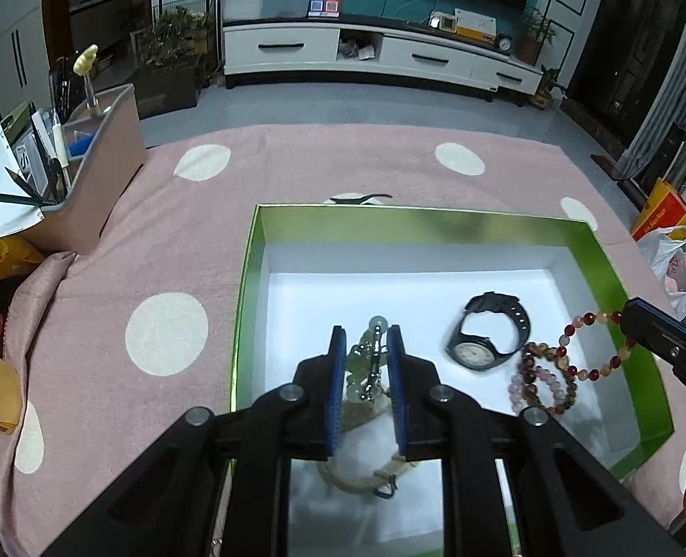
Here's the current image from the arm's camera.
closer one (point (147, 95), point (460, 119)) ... point (147, 95)
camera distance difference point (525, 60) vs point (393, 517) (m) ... 1.3
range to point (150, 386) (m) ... 0.2
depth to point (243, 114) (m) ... 1.2
